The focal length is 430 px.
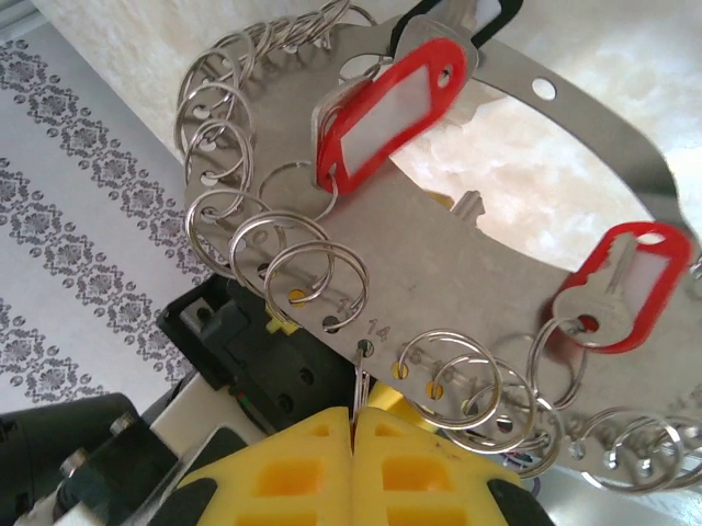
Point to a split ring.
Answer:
[359, 381]

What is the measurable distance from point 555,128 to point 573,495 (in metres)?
0.485

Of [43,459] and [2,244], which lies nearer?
[43,459]

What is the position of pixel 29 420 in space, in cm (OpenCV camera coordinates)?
(-12.0, 5.7, 15.9)

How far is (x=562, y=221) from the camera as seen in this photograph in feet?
0.749

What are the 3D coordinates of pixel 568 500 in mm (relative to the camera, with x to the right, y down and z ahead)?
(264, 283, 518)

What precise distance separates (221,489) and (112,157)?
725mm

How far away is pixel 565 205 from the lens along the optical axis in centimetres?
21.9

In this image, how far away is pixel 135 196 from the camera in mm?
671

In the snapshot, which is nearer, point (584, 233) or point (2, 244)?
point (584, 233)

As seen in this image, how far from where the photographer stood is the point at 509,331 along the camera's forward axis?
0.110 metres

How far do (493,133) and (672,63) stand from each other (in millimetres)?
82

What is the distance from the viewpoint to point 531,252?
26.1 centimetres

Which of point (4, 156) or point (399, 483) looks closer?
point (399, 483)

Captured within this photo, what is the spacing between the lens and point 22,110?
618 mm

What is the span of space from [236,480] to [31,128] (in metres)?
0.753

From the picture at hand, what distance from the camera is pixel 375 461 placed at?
6.8 centimetres

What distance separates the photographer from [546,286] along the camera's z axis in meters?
0.114
